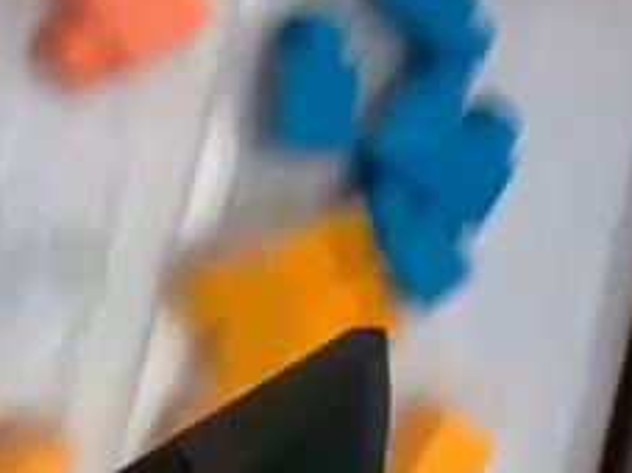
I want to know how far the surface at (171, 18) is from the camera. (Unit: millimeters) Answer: 350 millimeters
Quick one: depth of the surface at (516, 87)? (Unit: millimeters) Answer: 438 millimeters
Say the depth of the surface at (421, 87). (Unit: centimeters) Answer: 38.6 centimeters
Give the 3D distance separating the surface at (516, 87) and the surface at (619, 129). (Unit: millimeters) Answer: 67 millimeters
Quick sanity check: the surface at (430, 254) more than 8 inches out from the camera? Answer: yes
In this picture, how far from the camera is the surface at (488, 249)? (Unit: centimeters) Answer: 43.4 centimeters
